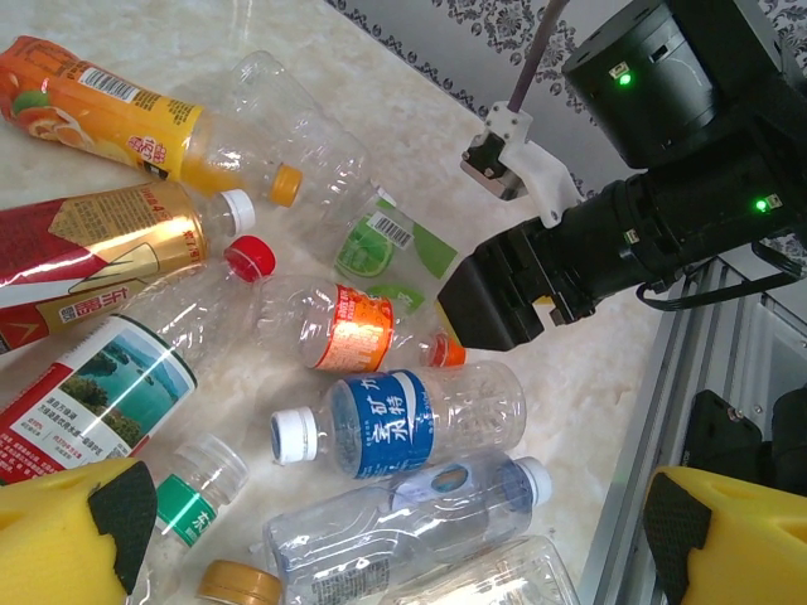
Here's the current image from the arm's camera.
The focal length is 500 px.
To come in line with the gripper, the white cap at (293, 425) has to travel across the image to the right.
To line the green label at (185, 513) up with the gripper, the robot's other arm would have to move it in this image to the right.
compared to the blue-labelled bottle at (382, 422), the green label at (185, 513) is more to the left in this shot.
